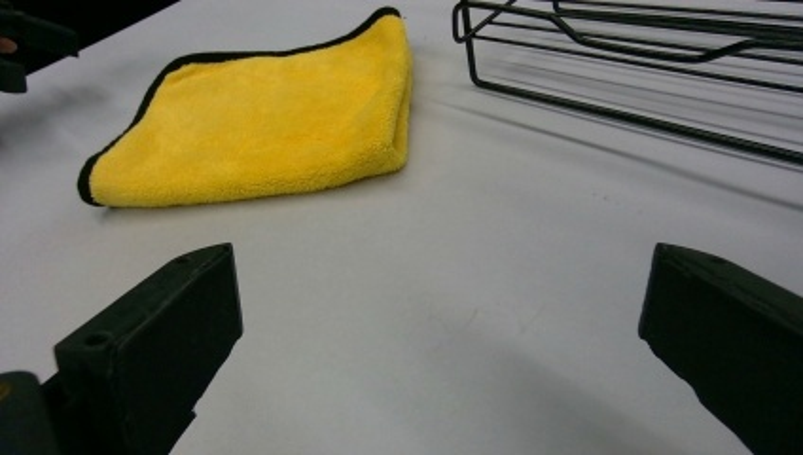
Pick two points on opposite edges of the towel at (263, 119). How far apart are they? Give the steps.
True size ≈ 20.9 cm
Opposite edges: (85, 163), (409, 85)
Size in the image = sqrt((409 - 85)^2 + (163 - 85)^2) = 333 px
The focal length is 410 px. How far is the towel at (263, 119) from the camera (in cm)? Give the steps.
Distance = focal length * true size / size in the image = 410 * 20.9 / 333 = 25.7 cm
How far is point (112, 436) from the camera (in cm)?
5.7
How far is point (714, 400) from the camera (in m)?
0.07
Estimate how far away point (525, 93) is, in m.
0.24
